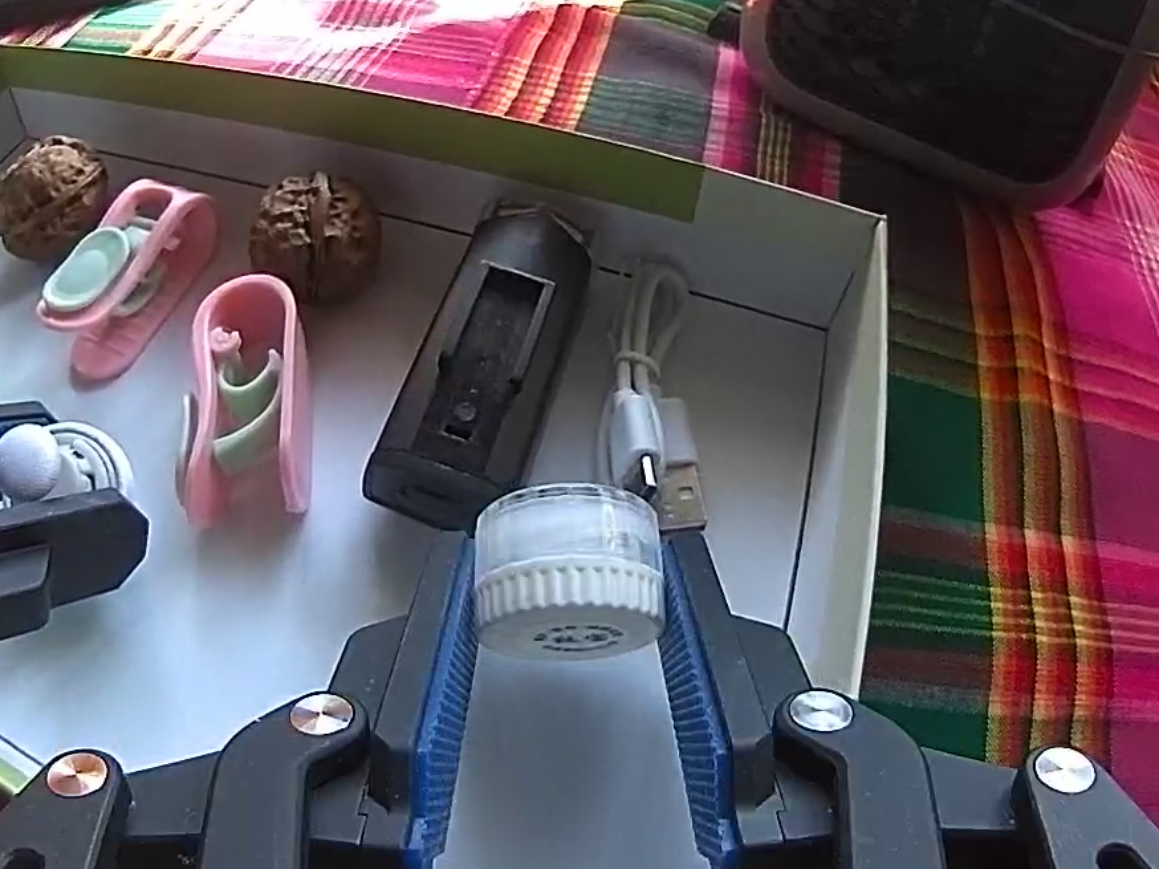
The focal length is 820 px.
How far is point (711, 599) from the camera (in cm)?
10.0
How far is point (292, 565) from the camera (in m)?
0.135
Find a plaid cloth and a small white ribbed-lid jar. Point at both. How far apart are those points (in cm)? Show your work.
Plaid cloth: pixel (1158, 514), depth ≈ 15.4 cm
Small white ribbed-lid jar: pixel (568, 561), depth ≈ 10.3 cm
Gap across the image ≈ 14.2 cm
Depth gap = 15.4 - 10.3 = 5.1 cm
Straight-line distance = √(gap across the image² + depth gap²) = √(14.2² + 5.1²) = 15.1 cm
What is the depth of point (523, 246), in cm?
15.5
